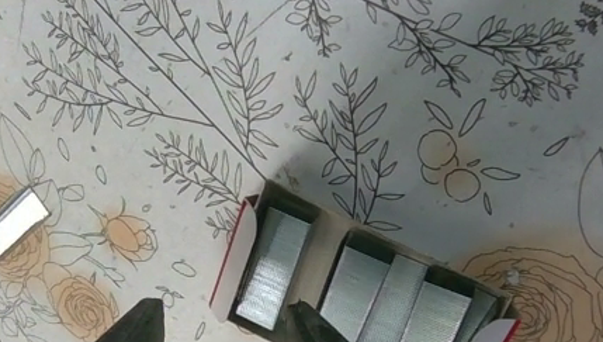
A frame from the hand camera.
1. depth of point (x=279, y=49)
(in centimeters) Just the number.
15.8
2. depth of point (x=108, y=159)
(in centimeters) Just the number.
18.4
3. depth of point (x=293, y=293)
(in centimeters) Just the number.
17.3
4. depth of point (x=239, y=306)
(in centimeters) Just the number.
17.6
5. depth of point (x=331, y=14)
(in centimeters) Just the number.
15.1
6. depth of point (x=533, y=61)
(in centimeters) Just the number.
14.0
